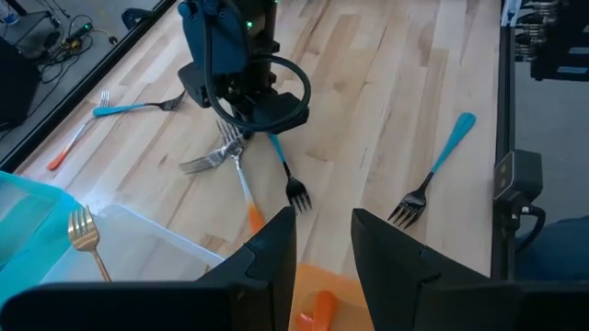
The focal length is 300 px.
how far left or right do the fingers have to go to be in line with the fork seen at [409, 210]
My estimate is 118 mm right.
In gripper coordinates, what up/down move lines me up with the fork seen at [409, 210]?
Move the gripper 105 mm down.
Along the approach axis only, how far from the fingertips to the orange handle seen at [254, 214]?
236 mm or so.
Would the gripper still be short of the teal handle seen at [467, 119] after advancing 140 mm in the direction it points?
yes
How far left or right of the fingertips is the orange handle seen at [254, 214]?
From here, 65 mm left.
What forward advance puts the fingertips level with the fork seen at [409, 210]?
About 207 mm.
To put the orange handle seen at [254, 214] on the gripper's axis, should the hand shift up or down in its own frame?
The gripper should go down.
